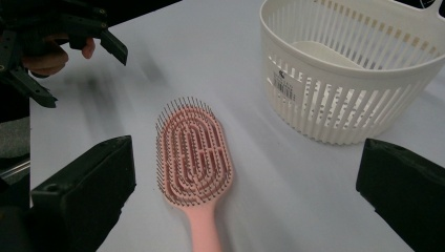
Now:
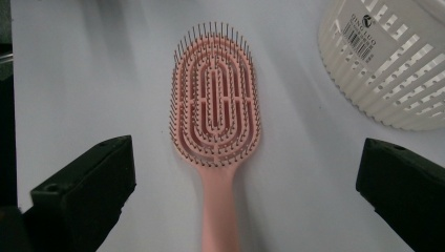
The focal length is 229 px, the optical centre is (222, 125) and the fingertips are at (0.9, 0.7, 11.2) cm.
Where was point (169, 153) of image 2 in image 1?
[161, 206]
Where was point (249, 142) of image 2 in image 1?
[224, 180]
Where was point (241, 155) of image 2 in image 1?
[218, 192]
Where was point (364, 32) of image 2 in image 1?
[283, 81]
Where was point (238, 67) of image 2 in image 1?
[207, 126]
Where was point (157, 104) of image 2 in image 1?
[147, 170]
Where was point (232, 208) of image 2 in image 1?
[216, 236]
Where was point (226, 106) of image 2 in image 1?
[201, 157]
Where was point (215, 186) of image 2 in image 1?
[199, 220]
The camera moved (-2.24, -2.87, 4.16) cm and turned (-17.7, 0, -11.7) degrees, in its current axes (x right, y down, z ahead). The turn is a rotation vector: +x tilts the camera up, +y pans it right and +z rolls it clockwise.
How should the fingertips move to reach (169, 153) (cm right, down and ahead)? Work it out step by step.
Same point in image 1: (161, 206)
Lens distortion: small
With the camera's turn undone = (161, 206) rotated by (17.7, 0, 11.7) degrees = (157, 119)
Disparity in y = 119 - 153 = -34 px
Pixels from centre = 119 - 125 = -6 px
Depth = (focal length × move down - pixels from centre × move ahead) / disparity = (229 × (-2.87) - (-6) × 4.16) / (-34) = (-657.23 - (-24.96)) / (-34) = -632.27 / (-34) = 18.6 cm
Right of the camera = (x - centre x) × depth / focal length = (169 - 222) × 18.6 / 229 = -4.3 cm
Down from the camera = (y - centre y) × depth / focal length = (153 - 125) × 18.6 / 229 = 2.3 cm
From the fingertips = (right, down, depth) - fingertips = (-4.3, 2.3, 18.6) - (0.9, 0.7, 11.2) = (-5.2, 1.6, 7.4) cm
Would closing now pinch that exact spot? no
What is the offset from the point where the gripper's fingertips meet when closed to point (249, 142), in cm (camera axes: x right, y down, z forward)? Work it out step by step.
Same point in image 1: (224, 180)
Lens distortion: small
With the camera's turn undone = (224, 180) rotated by (17.7, 0, 11.7) degrees = (220, 108)
Disparity in y = 108 - 142 = -34 px
Pixels from centre = 108 - 125 = -17 px
Depth = (focal length × move down - pixels from centre × move ahead) / disparity = (229 × (-2.87) - (-17) × 4.16) / (-34) = (-657.23 - (-70.72)) / (-34) = -586.51 / (-34) = 17.3 cm
Right of the camera = (x - centre x) × depth / focal length = (249 - 222) × 17.3 / 229 = 2.0 cm
Down from the camera = (y - centre y) × depth / focal length = (142 - 125) × 17.3 / 229 = 1.3 cm
From the fingertips = (right, down, depth) - fingertips = (2.0, 1.3, 17.3) - (0.9, 0.7, 11.2) = (1.1, 0.6, 6.1) cm
Would closing now pinch that exact spot? no
